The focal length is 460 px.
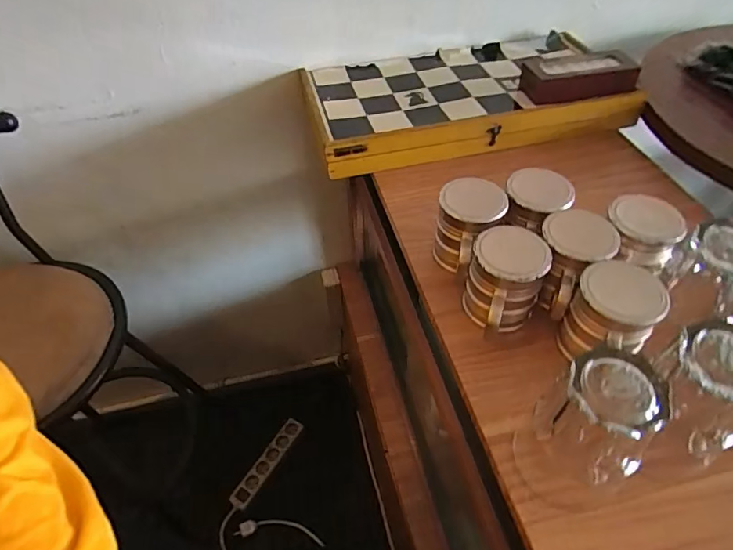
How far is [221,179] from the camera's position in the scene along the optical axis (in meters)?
0.940

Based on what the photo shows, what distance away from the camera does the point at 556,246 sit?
0.454 metres

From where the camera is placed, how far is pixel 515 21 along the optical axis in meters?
1.090

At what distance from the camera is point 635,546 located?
14.08 inches

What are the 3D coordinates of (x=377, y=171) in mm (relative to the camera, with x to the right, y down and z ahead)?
(15, -151, 674)

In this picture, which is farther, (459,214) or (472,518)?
(472,518)

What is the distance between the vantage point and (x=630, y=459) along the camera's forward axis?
34.1cm

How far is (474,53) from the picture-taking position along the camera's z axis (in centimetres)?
81.7

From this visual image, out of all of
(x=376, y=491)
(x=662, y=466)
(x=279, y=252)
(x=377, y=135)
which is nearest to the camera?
(x=662, y=466)

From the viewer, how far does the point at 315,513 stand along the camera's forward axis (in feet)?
4.038

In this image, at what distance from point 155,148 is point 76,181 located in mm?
159

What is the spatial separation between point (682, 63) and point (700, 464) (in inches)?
25.08

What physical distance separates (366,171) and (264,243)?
472 millimetres

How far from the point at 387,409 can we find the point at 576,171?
1.811ft

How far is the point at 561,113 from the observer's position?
26.75 inches

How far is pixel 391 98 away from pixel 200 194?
45.7cm

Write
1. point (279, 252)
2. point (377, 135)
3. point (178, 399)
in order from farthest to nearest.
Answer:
point (178, 399)
point (279, 252)
point (377, 135)

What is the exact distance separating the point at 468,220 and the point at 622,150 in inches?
14.51

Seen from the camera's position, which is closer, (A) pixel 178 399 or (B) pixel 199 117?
(B) pixel 199 117

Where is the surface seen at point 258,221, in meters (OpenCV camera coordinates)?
(-0.240, -0.119, 1.031)

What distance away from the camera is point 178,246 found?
3.378ft

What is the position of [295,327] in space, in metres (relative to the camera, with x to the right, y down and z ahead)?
(-0.199, 0.146, 1.300)

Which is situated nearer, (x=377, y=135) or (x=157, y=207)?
(x=377, y=135)
